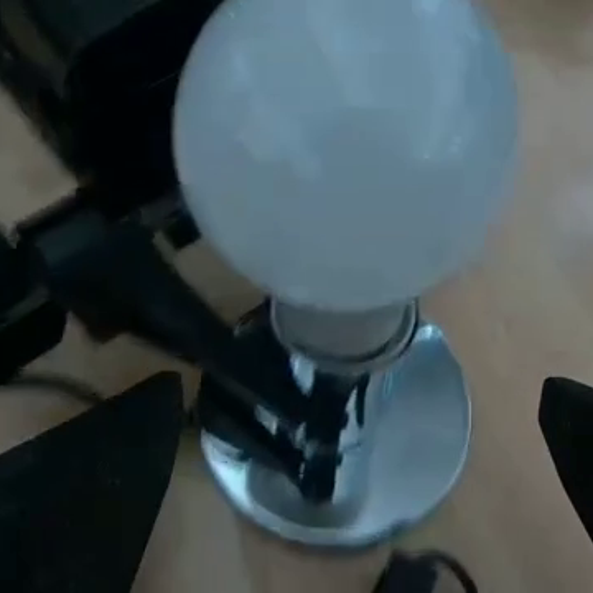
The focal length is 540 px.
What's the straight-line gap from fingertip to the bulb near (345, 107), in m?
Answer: 0.057
